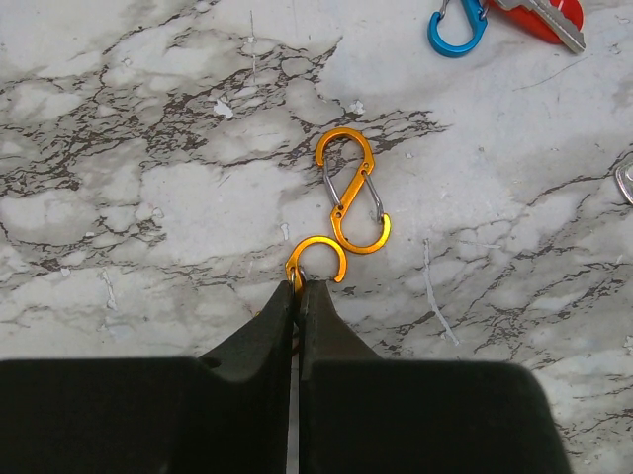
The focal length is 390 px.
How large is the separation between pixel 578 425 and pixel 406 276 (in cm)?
8.8

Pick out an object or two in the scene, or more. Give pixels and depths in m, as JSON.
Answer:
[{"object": "blue clip", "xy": [474, 42], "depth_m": 0.159}]

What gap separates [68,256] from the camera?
155mm

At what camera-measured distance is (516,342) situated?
15.2 cm

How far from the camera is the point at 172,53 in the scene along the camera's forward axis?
0.532 feet

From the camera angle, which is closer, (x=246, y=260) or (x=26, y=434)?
(x=26, y=434)

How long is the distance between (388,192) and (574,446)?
4.82 inches

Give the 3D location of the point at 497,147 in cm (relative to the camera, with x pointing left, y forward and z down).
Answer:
(-7.3, 15.9, -3.9)

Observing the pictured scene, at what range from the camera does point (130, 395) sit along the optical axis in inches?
1.25

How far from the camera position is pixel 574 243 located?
15.5 cm

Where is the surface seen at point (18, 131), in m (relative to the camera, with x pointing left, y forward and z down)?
(0.125, 0.159, -0.046)

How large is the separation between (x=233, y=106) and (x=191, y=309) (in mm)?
85

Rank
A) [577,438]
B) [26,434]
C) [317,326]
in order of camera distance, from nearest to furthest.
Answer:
[26,434], [317,326], [577,438]

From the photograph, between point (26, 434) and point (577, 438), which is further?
point (577, 438)

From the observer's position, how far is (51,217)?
15.6 cm

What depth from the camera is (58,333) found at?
15.2 cm

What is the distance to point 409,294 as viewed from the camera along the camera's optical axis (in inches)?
6.04

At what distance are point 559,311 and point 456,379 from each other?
14.7cm
